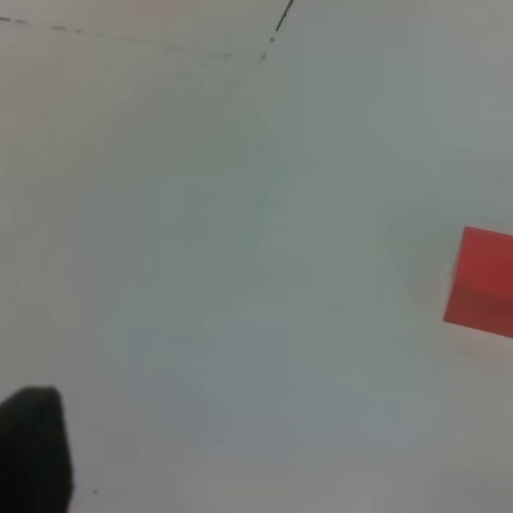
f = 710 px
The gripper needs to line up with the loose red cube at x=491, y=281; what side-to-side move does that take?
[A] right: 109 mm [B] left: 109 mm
A
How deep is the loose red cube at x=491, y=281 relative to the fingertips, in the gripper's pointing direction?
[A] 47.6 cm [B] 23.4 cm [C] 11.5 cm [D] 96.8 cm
B
